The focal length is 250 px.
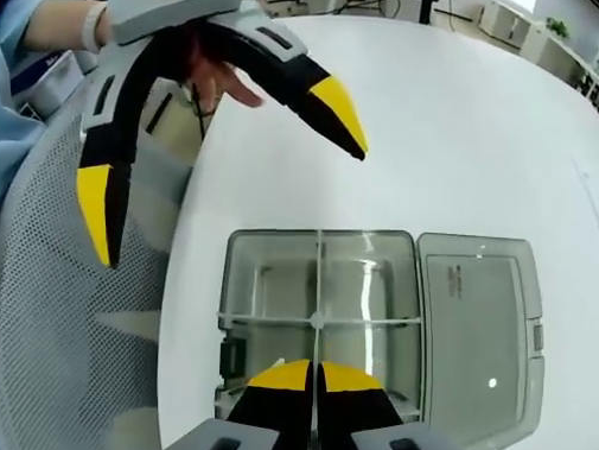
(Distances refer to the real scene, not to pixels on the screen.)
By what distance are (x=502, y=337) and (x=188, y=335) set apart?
0.241 metres

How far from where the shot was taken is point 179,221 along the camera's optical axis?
0.732 ft

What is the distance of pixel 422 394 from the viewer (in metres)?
0.102

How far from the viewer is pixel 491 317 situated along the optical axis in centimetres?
12.9

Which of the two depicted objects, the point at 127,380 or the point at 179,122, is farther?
the point at 179,122

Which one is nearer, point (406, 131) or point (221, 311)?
point (221, 311)

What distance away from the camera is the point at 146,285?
21.2 centimetres

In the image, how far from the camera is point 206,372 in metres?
0.159

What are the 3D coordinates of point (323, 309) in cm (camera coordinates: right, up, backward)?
(1.7, -6.0, -17.1)

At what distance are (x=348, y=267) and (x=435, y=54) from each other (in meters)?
0.456

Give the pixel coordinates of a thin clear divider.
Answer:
(318,273)

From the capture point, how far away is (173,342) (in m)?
0.171

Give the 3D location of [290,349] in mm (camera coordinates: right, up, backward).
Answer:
(-8, -87, -160)

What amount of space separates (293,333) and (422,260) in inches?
4.01

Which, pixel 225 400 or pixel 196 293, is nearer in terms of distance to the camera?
pixel 225 400

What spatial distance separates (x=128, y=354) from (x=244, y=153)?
0.235 m

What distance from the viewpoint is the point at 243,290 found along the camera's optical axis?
0.608 ft

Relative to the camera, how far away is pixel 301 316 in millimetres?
171
